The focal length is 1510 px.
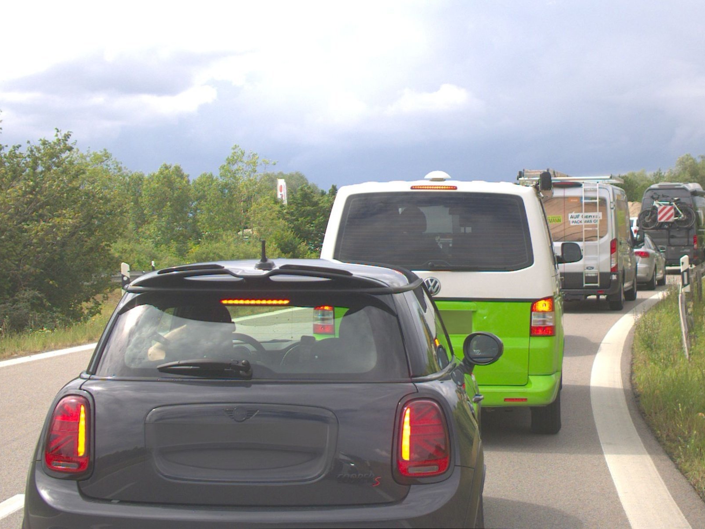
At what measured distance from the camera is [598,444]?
11.2 m

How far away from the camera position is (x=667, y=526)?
805 centimetres

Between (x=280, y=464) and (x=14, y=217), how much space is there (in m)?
24.4

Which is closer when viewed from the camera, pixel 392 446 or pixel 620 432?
pixel 392 446

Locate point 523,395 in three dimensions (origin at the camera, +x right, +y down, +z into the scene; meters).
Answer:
(1.21, 0.92, 10.69)

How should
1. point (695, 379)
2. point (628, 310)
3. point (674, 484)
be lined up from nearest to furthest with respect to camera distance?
point (674, 484), point (695, 379), point (628, 310)

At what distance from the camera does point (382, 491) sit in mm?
5154

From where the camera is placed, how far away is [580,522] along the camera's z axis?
8.18m

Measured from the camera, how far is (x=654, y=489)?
30.2ft

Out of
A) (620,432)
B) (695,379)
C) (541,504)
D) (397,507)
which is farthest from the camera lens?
(695,379)

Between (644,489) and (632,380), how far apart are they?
682 cm

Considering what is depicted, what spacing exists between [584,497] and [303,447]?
4.08 m

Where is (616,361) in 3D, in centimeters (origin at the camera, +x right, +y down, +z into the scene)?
(319, 116, 1822)

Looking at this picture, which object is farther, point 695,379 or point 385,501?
point 695,379

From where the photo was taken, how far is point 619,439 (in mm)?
11375

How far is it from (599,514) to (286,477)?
11.5 ft

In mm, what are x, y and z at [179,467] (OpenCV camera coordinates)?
(-607, 703, 5295)

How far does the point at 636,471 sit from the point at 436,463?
16.1 feet

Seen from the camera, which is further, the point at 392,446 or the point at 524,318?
the point at 524,318

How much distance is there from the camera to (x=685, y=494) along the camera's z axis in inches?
353

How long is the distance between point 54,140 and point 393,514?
29.1 m

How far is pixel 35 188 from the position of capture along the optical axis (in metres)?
29.8

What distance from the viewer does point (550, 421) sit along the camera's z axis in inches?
440
